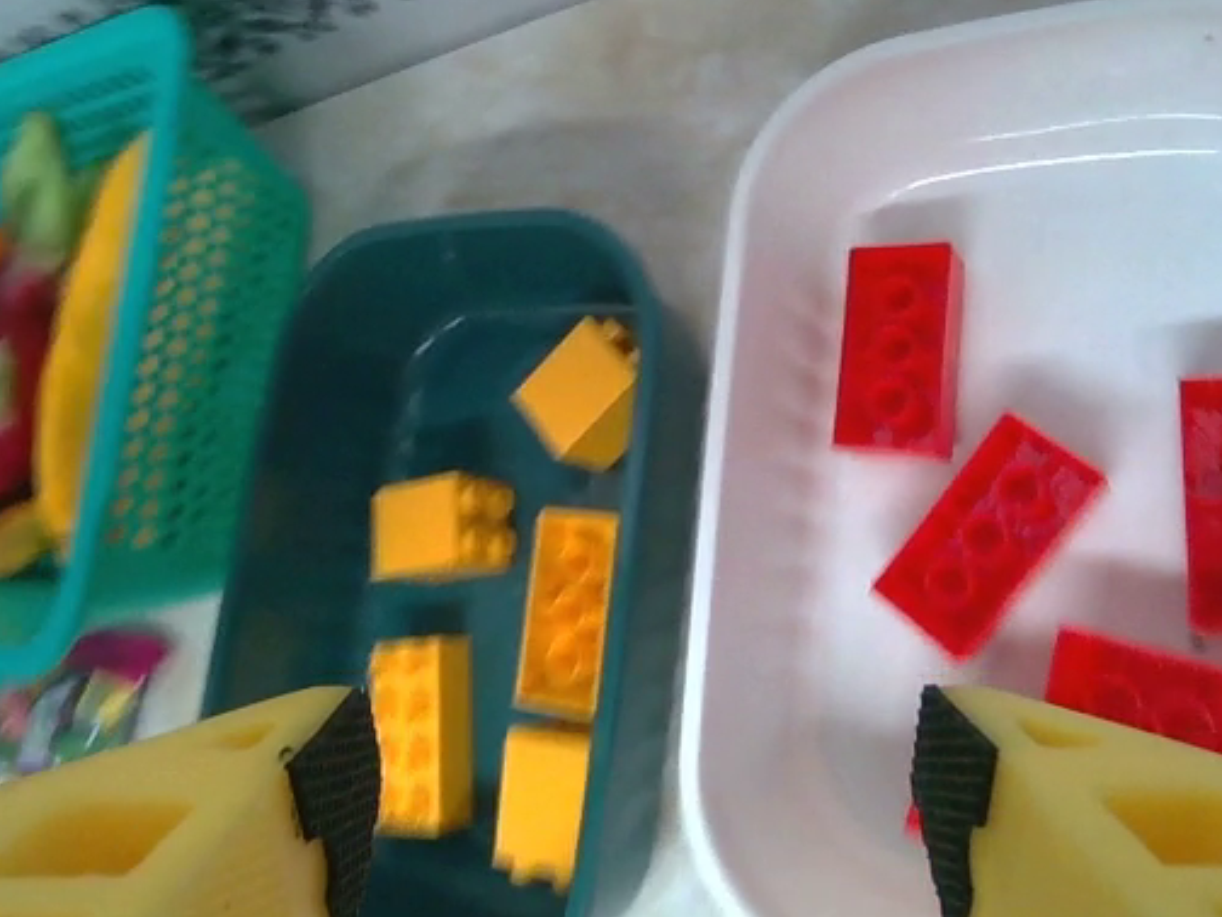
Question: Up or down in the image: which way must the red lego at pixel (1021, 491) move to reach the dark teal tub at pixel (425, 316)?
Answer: up

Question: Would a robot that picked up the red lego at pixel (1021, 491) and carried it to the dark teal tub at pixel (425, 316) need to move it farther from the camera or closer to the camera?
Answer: farther

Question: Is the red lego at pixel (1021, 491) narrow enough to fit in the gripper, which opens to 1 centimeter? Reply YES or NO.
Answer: NO

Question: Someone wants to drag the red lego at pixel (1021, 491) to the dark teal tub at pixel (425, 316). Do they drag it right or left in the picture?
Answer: left

